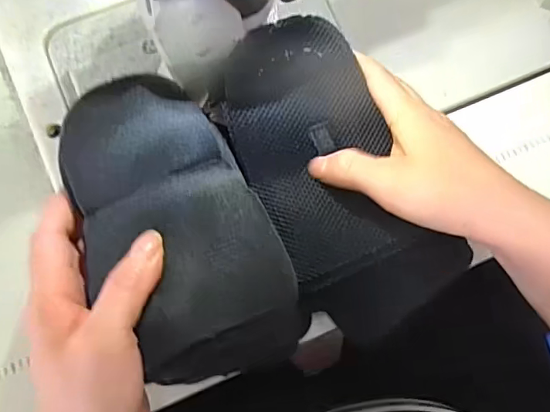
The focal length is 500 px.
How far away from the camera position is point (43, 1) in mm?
408

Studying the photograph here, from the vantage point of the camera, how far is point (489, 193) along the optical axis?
0.253 metres

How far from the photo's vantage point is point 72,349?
23.6cm

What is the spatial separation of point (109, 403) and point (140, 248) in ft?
0.240

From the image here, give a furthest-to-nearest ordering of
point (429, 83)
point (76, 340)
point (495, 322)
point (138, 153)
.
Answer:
point (495, 322)
point (429, 83)
point (138, 153)
point (76, 340)

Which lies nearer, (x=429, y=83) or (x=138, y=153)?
(x=138, y=153)

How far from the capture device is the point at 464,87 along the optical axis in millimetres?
379

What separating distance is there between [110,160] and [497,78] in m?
0.294

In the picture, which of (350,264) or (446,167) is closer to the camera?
(446,167)

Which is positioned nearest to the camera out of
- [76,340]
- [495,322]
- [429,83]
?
[76,340]

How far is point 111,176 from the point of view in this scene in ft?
0.916

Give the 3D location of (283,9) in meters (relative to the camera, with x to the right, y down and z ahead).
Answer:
(0.007, -0.151, 0.387)

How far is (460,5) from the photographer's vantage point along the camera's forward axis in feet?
1.274

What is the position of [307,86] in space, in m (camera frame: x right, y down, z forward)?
(0.019, -0.070, 0.294)

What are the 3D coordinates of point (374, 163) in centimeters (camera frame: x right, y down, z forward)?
(5.4, -2.3, 27.1)

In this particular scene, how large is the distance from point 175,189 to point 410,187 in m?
0.127

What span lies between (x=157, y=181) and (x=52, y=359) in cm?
9.8

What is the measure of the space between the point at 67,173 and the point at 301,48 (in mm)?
146

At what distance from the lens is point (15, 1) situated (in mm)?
407

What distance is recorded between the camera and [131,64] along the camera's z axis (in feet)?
1.250

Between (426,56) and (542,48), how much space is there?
95 millimetres

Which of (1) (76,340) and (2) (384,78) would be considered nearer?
(1) (76,340)

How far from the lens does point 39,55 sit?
1.315ft
